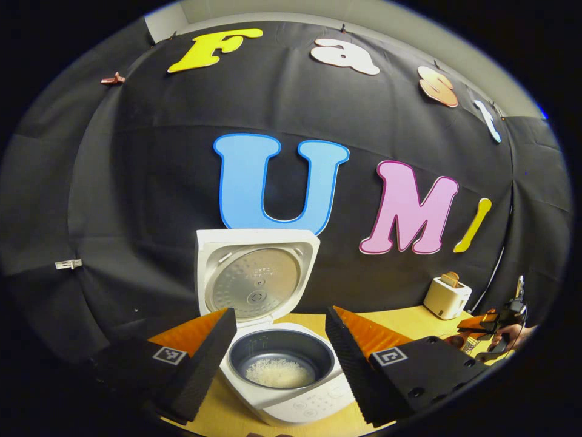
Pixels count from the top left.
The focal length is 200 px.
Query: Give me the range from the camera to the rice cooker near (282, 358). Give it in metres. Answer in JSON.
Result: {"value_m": 0.359}
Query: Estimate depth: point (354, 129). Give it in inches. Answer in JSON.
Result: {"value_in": 17.6}
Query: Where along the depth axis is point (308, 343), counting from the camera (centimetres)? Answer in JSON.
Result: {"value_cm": 34.5}
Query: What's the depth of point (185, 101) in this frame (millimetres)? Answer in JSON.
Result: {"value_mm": 384}
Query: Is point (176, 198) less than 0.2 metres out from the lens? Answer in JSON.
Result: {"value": false}
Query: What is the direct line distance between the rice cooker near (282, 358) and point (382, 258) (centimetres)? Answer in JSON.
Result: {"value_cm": 44.4}
